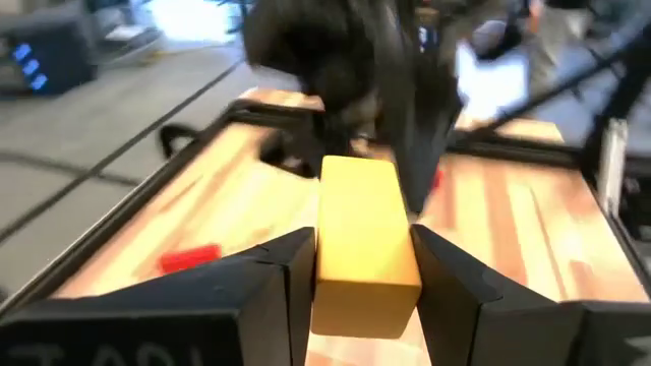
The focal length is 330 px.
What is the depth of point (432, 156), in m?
0.154
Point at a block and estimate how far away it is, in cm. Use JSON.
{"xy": [367, 293], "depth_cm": 9.0}
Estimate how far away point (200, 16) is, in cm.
448.9
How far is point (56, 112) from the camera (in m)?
2.610
